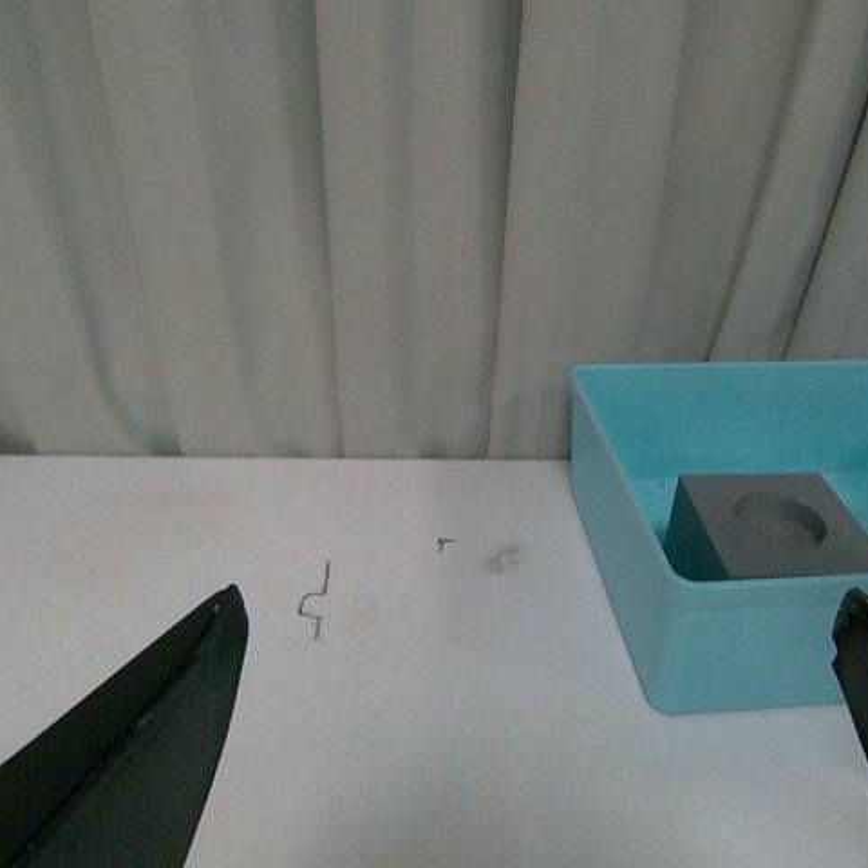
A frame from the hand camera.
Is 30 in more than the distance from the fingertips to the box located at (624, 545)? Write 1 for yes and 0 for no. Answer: 1
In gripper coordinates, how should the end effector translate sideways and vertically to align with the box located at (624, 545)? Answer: right: 3.4 in, down: 7.4 in
